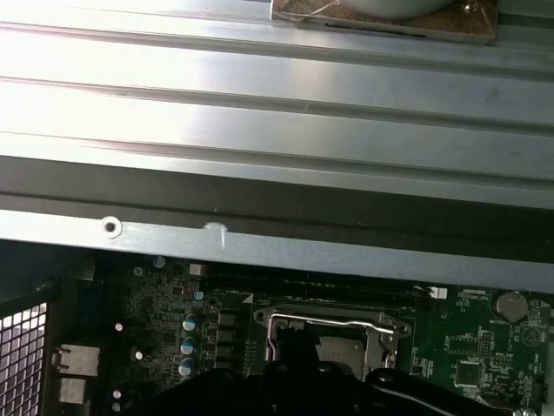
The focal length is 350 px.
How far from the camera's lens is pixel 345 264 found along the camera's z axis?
0.251 ft

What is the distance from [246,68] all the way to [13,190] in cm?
20.0

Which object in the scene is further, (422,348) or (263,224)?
(422,348)

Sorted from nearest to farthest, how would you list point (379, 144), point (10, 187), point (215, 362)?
point (10, 187)
point (215, 362)
point (379, 144)

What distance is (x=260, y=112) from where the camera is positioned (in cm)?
24.9

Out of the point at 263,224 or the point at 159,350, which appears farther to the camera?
the point at 159,350

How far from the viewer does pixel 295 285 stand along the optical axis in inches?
8.89

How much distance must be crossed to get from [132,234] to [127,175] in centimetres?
1.3

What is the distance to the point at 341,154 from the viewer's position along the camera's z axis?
0.822 ft

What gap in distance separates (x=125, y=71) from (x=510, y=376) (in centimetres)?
33.8

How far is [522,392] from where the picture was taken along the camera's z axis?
0.743 ft

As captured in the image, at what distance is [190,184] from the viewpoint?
0.248 ft

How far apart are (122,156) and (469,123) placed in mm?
253

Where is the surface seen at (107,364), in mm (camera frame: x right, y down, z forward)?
(-107, 99, 213)

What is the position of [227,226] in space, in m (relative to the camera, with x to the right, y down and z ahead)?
(-0.011, 0.004, 0.076)

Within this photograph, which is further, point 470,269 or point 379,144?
point 379,144

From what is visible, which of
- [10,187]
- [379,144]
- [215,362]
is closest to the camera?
[10,187]

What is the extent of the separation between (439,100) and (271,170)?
0.439 ft

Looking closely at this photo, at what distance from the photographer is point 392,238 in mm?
77

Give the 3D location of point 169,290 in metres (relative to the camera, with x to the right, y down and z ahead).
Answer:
(-0.072, 0.055, 0.227)

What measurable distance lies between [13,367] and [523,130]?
34.9 centimetres

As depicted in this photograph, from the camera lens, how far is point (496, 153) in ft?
0.817

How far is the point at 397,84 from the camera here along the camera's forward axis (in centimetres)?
25.2
